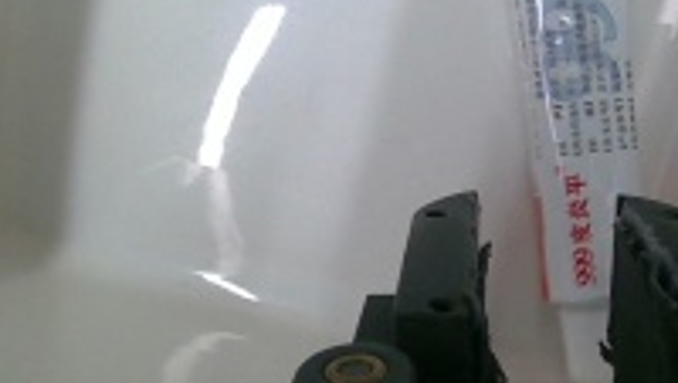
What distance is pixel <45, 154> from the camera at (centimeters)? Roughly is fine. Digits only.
18
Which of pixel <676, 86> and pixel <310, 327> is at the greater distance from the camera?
pixel <310, 327>
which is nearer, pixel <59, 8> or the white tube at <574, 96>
white tube at <574, 96>
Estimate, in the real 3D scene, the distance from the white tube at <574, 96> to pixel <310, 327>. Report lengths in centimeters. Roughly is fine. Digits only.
8
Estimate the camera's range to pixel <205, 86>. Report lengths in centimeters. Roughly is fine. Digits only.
17
